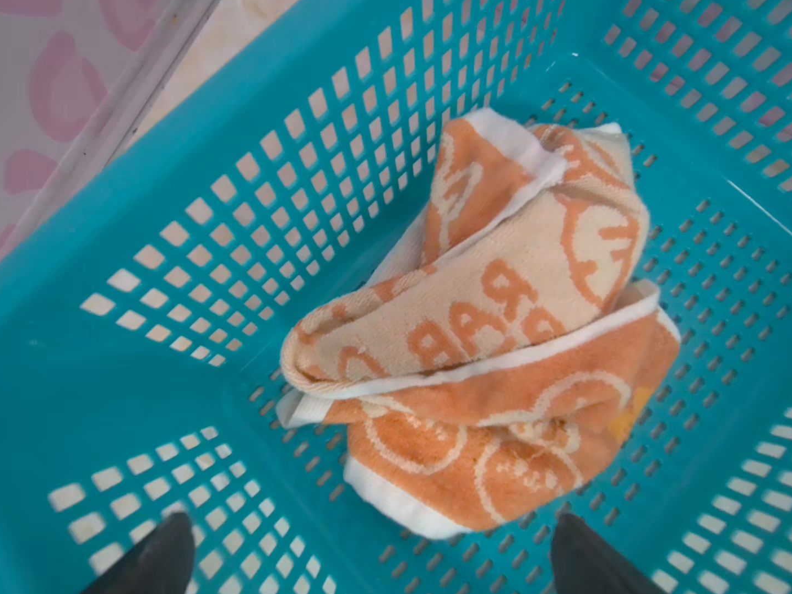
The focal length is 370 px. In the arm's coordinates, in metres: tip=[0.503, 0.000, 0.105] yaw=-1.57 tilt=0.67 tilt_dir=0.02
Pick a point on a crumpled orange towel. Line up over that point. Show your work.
Crumpled orange towel: pixel (482, 314)
Going straight down, the gripper lands at: (368, 478)
Offset right in the picture ≈ 0.045 m
Offset up in the picture ≈ 0.064 m
Picture right, in the arm's axes = (cos(yaw), sin(yaw)) = (cos(-1.57), sin(-1.57)) = (0.001, -1.000)
Picture up, in the arm's axes = (-sin(yaw), cos(yaw)) = (1.000, 0.001)
Move = offset right * picture right + offset up * picture up = 0.045 * (0.001, -1.000) + 0.064 * (1.000, 0.001) = (0.064, -0.045) m
Goal = tip + move = (0.503, 0.000) + (0.064, -0.045) = (0.567, -0.045) m
Distance to move = sqrt(0.064^2 + (-0.045)^2) = 0.078 m
Lined up already (within 0.02 m)? 0.078 >= 0.02, so no
